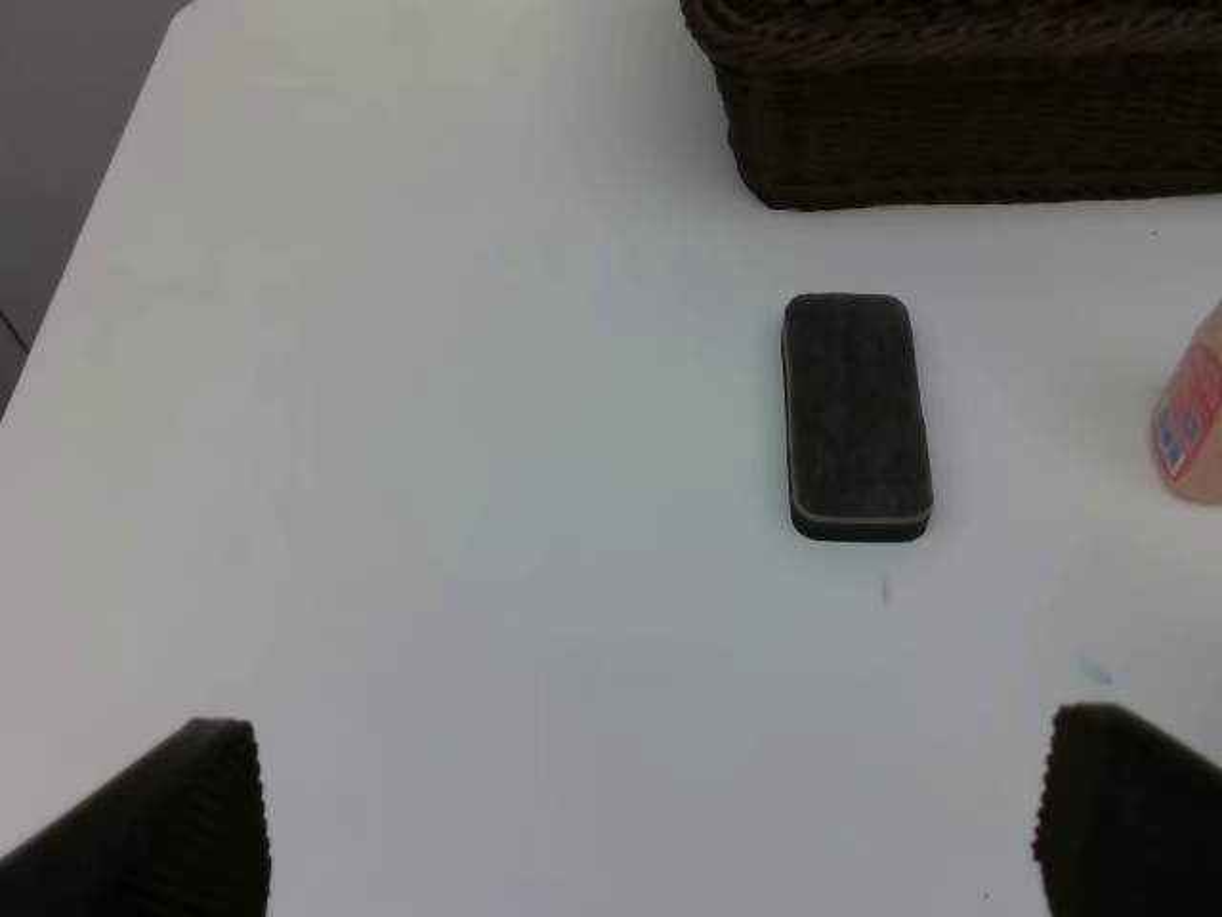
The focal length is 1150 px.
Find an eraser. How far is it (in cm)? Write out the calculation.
Location: (860, 415)
Edge pixels: (784, 421), (924, 414)
Apparent size = √((924 - 784)² + (421 - 414)²) = 140 px
Real size ≈ 5.2 cm
Distance from the camera = focal length × real size / apparent size = 1150 × 5.2 / 140 = 42.7 cm
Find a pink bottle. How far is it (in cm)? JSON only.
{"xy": [1192, 411], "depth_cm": 41.0}
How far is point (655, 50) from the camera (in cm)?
59.0
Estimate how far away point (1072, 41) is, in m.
0.424
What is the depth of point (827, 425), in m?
0.436
